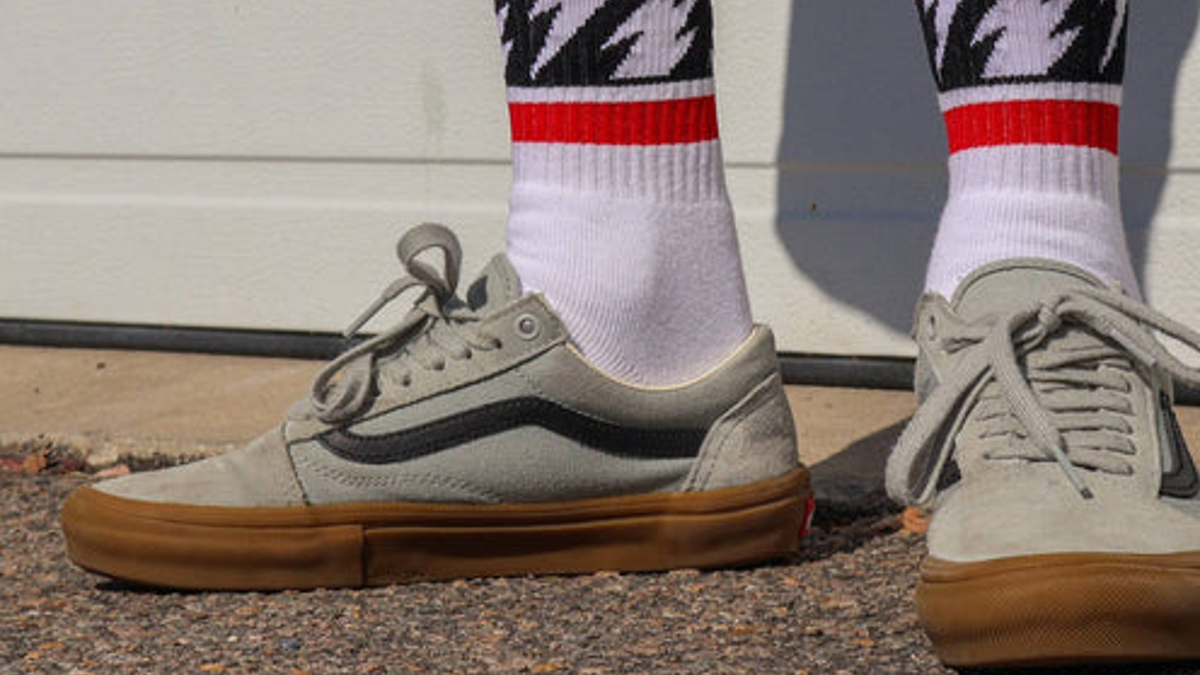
Please estimate the real-world length of the gum rubber sole seen at (431, 540), taking its longest visible dimension. A rough figure will do.
1 foot
Estimate the physical length of the gray suede sneaker seen at (468, 458) from the picture. A rough figure will do.
1 foot
